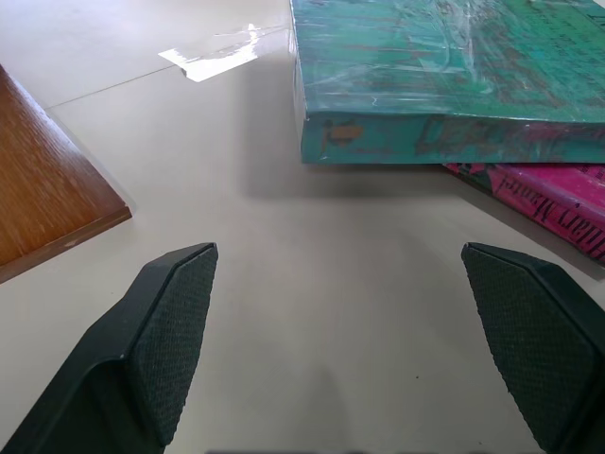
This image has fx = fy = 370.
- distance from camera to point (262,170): 19 cm.
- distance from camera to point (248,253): 16 cm.
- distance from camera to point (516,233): 18 cm.
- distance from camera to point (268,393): 12 cm.
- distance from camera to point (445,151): 17 cm.
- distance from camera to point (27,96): 22 cm.
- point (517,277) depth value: 8 cm.
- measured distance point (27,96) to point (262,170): 15 cm.
